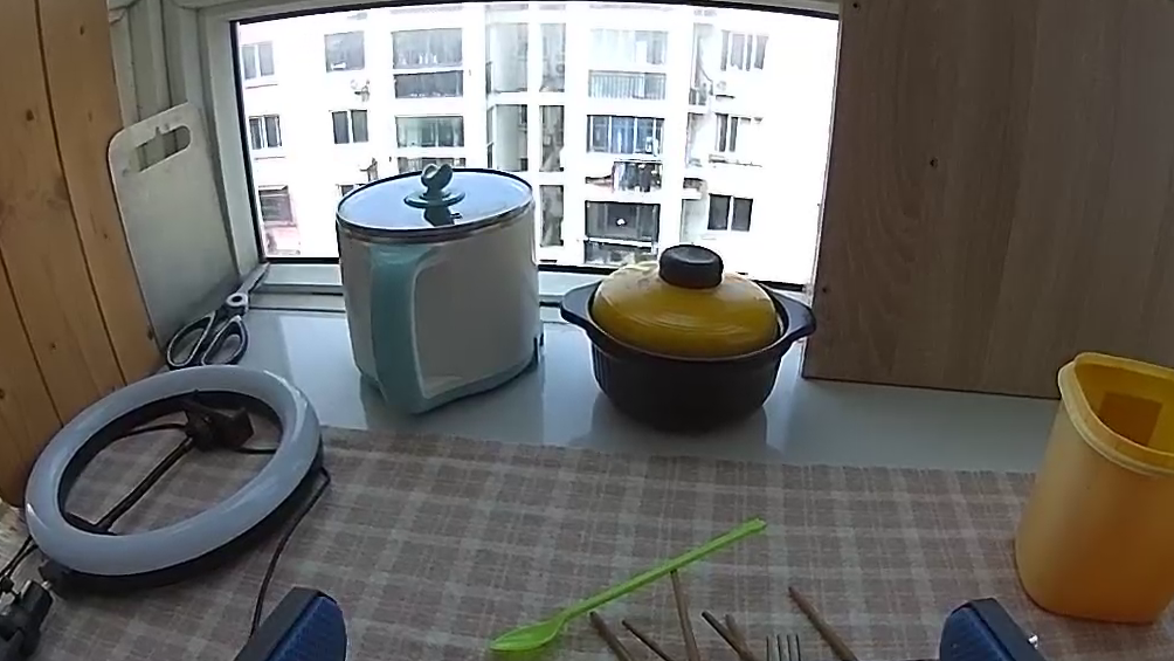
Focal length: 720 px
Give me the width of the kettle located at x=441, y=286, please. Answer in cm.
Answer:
15.9 centimetres
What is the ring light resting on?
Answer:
Tablecloth
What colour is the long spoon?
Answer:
The long spoon is bright green.
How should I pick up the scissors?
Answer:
Keep the blades closed and grip them by the handle loops.
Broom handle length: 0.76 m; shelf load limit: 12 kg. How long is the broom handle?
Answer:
0.76 m
